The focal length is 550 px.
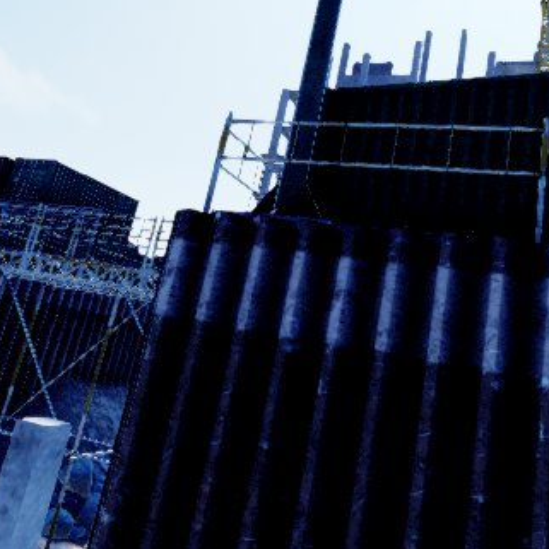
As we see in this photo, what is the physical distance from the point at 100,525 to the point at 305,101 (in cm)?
525

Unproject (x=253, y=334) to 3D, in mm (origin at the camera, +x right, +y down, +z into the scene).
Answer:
(-181, 590, 5900)

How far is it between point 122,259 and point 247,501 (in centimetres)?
2518

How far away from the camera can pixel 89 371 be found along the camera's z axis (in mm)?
23251

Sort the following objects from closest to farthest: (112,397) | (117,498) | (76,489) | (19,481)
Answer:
(117,498), (19,481), (76,489), (112,397)

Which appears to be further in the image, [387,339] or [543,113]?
[543,113]

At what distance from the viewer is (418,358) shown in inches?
204

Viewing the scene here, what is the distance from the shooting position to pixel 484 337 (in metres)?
4.88

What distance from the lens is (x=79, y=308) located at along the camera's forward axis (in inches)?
873

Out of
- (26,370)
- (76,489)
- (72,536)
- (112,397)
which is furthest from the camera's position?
(112,397)

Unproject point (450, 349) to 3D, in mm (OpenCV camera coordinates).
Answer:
(1655, 684, 5064)

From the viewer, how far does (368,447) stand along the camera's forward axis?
5.14m

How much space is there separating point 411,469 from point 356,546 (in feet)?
2.60

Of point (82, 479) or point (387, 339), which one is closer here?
point (387, 339)

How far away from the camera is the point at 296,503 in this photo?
5.33m

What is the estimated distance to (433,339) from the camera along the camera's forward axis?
5.06 metres

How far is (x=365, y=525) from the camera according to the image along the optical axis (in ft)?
16.6

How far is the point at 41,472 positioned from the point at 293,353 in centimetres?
630

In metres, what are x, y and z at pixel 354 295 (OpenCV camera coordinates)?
(0.83, 0.19, 5.54)

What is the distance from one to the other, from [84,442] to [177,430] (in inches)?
656

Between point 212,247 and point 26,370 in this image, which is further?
point 26,370

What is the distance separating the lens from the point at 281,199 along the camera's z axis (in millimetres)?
6819

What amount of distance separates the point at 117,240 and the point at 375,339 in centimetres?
2521
